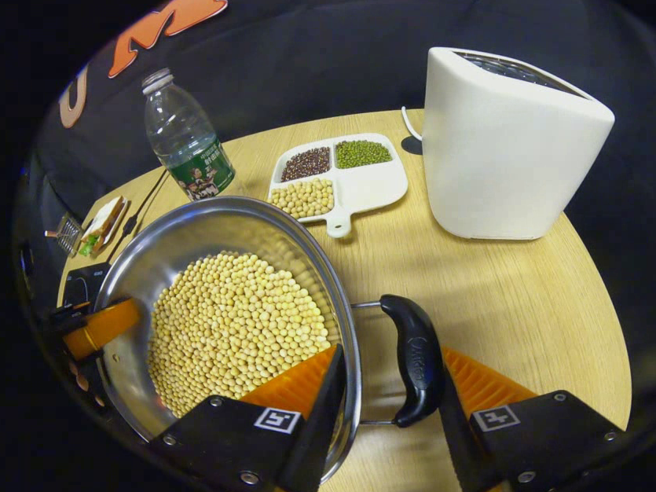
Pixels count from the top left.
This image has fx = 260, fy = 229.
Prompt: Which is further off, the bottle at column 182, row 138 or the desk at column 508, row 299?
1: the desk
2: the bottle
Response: 2

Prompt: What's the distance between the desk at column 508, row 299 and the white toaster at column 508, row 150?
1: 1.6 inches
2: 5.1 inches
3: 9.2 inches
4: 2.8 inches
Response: 2

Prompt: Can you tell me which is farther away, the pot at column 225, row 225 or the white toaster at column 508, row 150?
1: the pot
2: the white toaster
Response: 1

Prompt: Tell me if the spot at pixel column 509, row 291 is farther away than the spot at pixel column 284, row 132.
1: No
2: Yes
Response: 1

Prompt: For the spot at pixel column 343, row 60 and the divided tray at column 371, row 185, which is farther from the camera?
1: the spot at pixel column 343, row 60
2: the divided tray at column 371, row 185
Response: 1

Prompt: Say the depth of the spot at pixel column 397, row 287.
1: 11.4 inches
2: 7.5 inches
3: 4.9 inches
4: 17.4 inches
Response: 2

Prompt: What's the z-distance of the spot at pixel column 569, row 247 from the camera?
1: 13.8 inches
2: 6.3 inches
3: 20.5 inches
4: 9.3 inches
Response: 2

